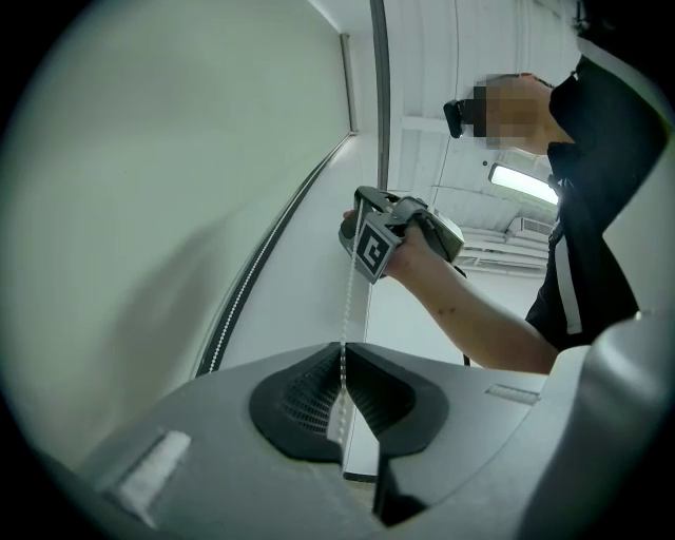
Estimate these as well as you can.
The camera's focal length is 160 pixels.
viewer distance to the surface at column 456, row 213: 1.575 m.
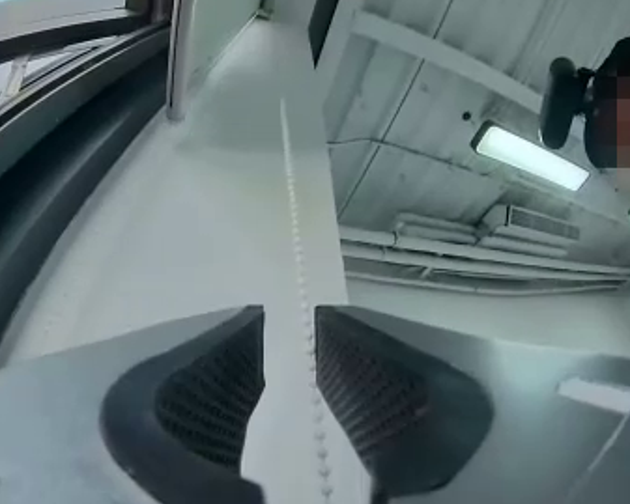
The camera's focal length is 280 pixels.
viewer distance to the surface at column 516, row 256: 2.170 m.
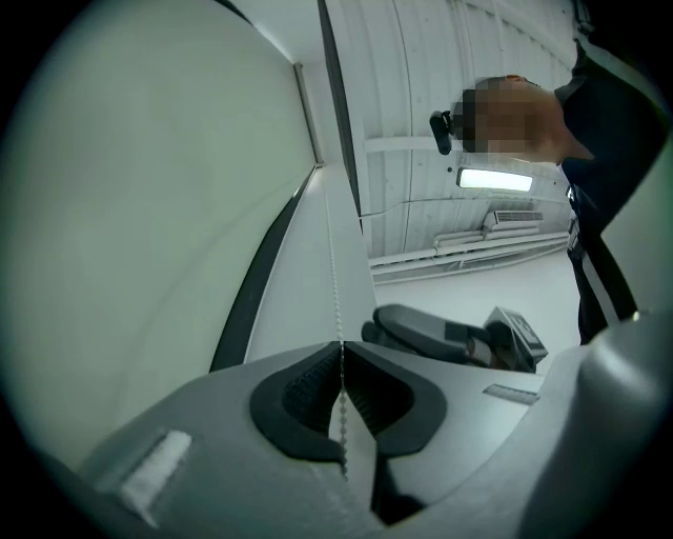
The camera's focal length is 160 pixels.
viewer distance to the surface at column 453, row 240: 1.684 m.
